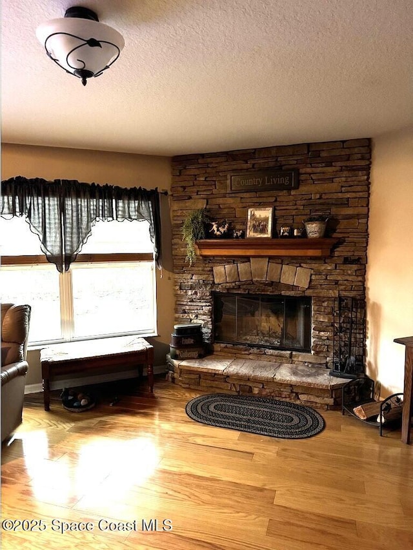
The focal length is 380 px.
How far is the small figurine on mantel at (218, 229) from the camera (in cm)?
392.6
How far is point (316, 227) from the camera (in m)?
3.51
